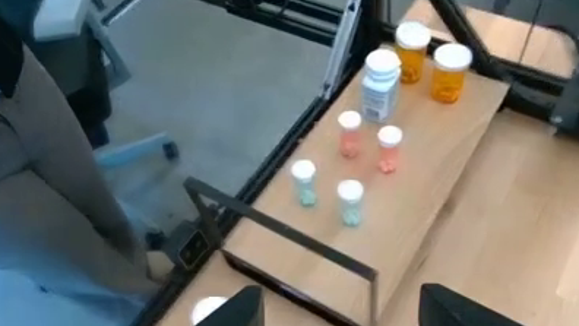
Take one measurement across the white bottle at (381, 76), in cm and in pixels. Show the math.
Actual span ≈ 9.3 cm
Endpoints: (377, 122), (384, 49)
Span in the image = √((384 - 377)² + (122 - 49)²) = 73 px
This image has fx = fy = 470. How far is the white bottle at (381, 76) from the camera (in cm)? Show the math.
Depth = focal length · actual span / span in the image = 470 · 9.3 / 73 = 59.9 cm
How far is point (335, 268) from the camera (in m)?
0.530
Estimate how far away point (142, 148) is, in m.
1.708
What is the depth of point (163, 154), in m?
1.790
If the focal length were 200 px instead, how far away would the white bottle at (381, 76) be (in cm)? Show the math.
Depth = focal length · actual span / span in the image = 200 · 9.3 / 73 = 25.5 cm
